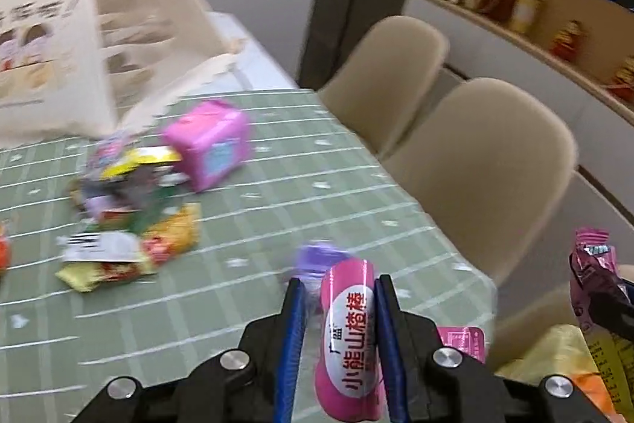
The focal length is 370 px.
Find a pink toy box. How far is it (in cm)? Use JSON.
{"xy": [211, 142], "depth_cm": 39.8}
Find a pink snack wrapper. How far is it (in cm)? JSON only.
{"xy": [349, 347], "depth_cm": 10.2}
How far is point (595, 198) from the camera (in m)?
0.796
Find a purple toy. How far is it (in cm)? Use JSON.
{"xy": [313, 257], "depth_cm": 35.6}
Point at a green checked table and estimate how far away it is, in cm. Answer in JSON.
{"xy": [38, 359], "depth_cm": 22.2}
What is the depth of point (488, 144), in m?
0.790
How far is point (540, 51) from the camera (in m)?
0.898
